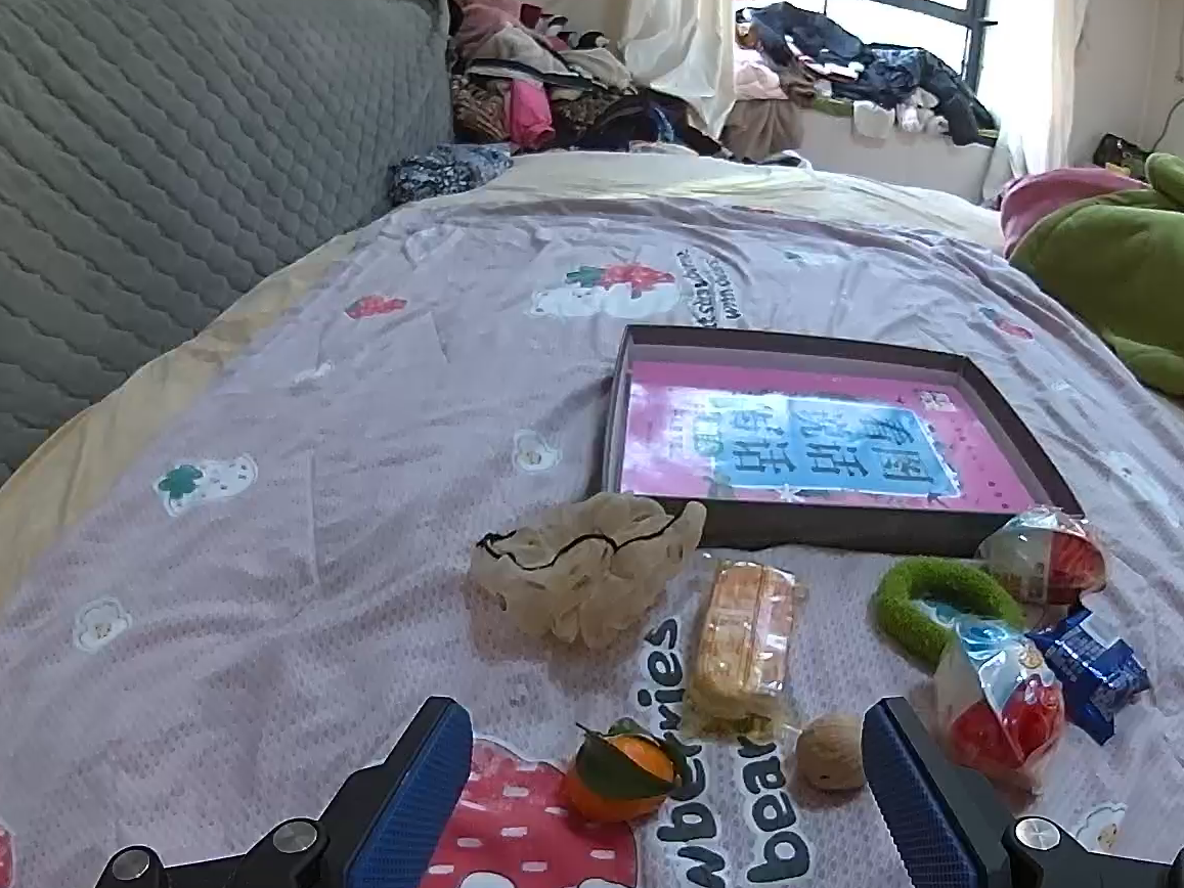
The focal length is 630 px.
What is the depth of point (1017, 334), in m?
0.63
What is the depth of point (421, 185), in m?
1.09
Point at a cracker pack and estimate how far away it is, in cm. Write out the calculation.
Pixel: (745, 647)
Edge pixels: (693, 646), (789, 653)
Size in pixels = √((789 − 693)² + (653 − 646)²) = 96 px
Real size ≈ 4.0 cm
Distance from the camera = focal length × real size ÷ size in pixels = 630 × 4.0 ÷ 96 = 26.2 cm
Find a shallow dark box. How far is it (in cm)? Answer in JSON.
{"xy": [1002, 416], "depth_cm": 44.7}
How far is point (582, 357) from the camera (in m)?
0.50
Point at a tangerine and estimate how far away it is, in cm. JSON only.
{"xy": [617, 774], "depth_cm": 20.5}
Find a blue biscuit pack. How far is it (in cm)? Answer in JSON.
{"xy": [1093, 672], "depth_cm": 24.7}
